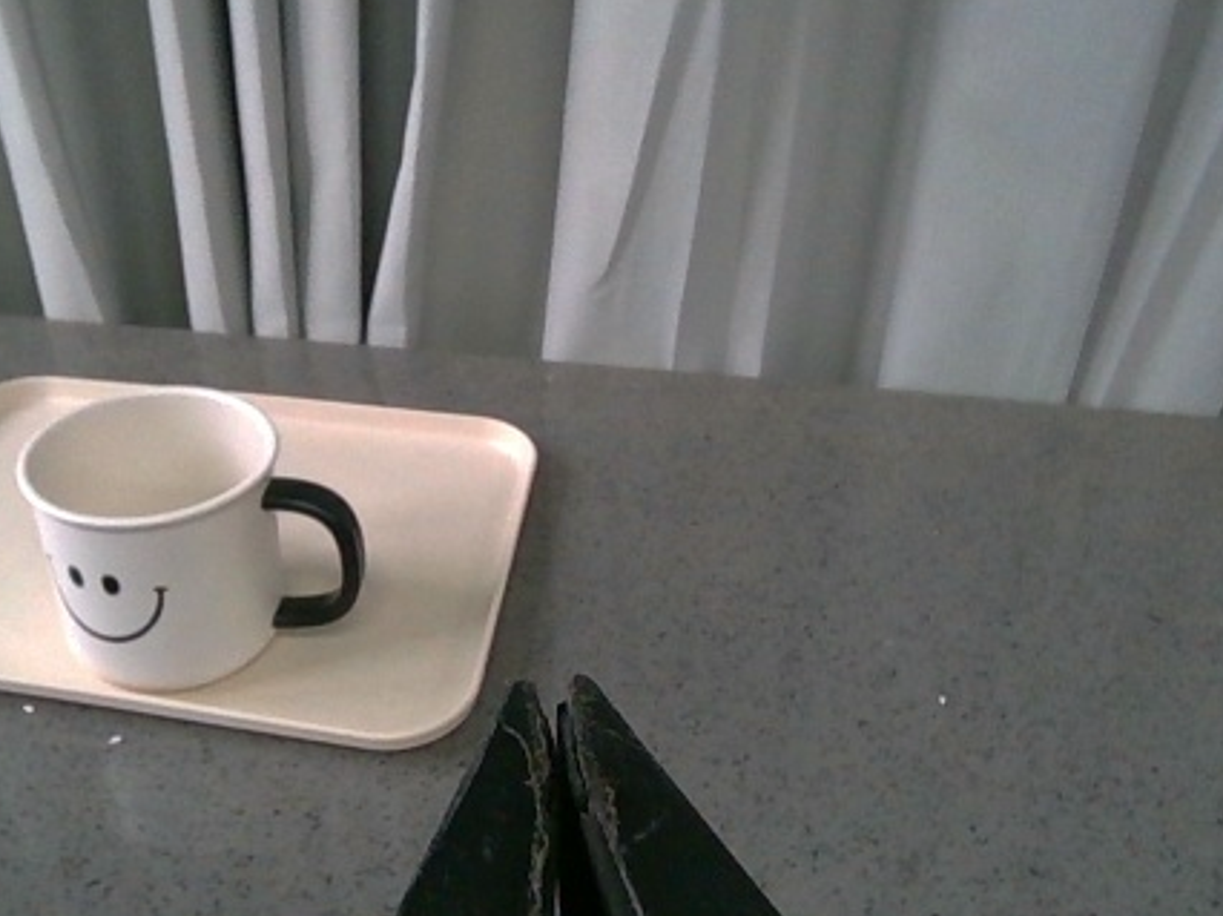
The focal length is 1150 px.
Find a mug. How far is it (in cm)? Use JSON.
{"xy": [150, 607], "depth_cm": 40.9}
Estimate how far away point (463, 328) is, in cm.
69.5
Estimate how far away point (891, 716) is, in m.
0.432
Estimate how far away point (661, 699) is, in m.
0.440
